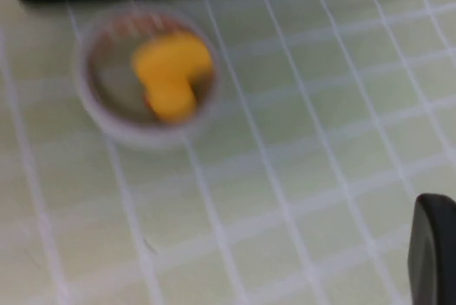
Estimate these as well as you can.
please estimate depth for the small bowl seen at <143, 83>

Around 36.0 centimetres.

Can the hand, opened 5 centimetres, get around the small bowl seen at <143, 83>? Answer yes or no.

No.

